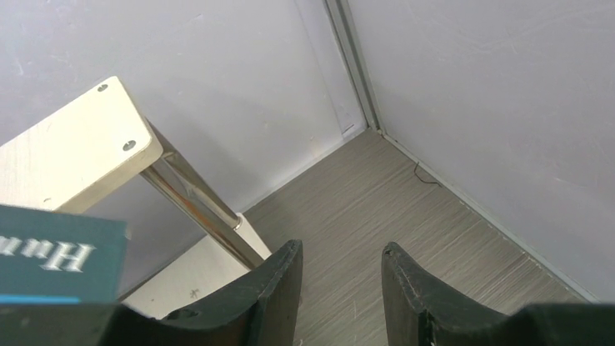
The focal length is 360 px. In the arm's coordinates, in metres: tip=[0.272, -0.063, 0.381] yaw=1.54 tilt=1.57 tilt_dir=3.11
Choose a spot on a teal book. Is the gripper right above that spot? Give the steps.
Teal book: pixel (61, 249)
Where the gripper would land: below the image
Error right in the image ~ -0.167 m
Error up in the image ~ 0.030 m
Image right, in the arm's axes = (cos(yaw), sin(yaw)) = (cos(1.54), sin(1.54)) = (0.031, 1.000)
Image up, in the arm's axes = (-sin(yaw), cos(yaw)) = (-1.000, 0.031)
Move = error right * image right + error up * image up = -0.167 * (0.031, 1.000) + 0.030 * (-1.000, 0.031) = (-0.035, -0.166) m
Goal = tip + move = (0.272, -0.063) + (-0.035, -0.166) = (0.237, -0.229) m
Length of the move = sqrt((-0.035)**2 + (-0.166)**2) = 0.170 m
Lined up (within 0.02 m)? 0.170 >= 0.02, so no
